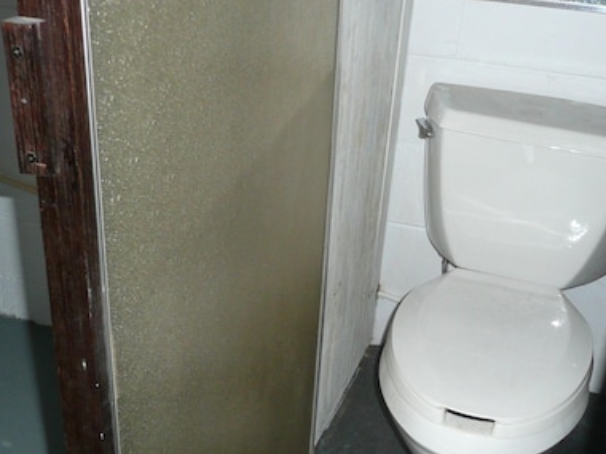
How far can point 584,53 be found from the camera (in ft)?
5.44

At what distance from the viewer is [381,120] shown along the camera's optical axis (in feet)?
5.68

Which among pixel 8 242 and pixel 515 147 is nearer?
pixel 515 147

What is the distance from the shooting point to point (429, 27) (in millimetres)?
1757

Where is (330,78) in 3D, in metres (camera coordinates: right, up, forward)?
(0.05, 0.26, 1.32)

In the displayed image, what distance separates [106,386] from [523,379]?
0.86 m

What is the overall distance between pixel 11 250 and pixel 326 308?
1.06 m

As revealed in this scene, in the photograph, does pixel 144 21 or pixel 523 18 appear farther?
pixel 523 18

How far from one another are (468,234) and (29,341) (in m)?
1.31

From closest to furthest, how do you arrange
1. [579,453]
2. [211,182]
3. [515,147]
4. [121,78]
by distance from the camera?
[121,78] < [211,182] < [515,147] < [579,453]

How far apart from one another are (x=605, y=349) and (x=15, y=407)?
155 centimetres

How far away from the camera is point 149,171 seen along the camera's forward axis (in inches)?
31.0

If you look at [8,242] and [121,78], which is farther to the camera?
[8,242]

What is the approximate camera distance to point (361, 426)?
6.14 feet

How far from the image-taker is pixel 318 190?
54.2 inches

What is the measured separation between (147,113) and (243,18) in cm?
24

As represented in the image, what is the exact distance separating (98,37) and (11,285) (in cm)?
172

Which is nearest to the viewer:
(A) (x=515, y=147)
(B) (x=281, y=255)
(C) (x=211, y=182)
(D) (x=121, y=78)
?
(D) (x=121, y=78)

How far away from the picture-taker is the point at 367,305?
2.01m

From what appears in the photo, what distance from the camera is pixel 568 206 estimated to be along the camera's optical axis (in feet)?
5.03

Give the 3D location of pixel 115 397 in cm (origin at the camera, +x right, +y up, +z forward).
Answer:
(-21, -19, 81)

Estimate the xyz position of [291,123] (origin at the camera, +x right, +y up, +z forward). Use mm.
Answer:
(-18, 163, 1168)

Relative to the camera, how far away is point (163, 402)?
3.04 feet
